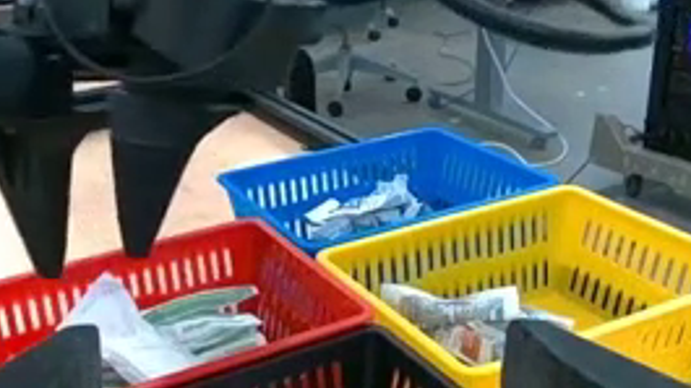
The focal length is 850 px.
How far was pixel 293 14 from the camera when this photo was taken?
285 mm

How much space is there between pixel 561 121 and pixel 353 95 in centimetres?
92.7

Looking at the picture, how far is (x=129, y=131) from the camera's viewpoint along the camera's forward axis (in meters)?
0.350

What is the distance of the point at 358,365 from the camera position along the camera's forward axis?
331 mm

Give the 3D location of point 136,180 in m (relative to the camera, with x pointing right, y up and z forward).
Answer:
(-0.089, 0.006, 0.353)

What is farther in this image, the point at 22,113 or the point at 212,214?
the point at 212,214

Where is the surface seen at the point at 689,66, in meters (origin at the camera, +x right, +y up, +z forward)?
(0.906, 0.340, 2.436)

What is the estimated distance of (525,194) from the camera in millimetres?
441

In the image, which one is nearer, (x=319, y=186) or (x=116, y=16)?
(x=116, y=16)

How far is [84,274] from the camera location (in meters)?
0.380

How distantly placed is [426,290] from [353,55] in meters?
3.579

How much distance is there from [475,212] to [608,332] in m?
0.112

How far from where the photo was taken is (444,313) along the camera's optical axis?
0.393 meters

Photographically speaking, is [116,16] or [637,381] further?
[116,16]

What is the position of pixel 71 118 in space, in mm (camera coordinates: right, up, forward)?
(-98, 27, 294)

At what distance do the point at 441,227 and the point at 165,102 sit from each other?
14.8cm

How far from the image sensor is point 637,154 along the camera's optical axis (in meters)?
2.532

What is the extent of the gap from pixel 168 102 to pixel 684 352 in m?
0.229

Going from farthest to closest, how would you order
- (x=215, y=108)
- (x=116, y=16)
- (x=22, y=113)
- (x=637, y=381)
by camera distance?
(x=215, y=108), (x=116, y=16), (x=22, y=113), (x=637, y=381)

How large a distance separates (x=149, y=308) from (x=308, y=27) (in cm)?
15.4

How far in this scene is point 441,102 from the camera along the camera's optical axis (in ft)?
10.942

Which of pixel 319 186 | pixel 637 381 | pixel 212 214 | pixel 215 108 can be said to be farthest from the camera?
pixel 212 214

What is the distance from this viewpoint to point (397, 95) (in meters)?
3.597
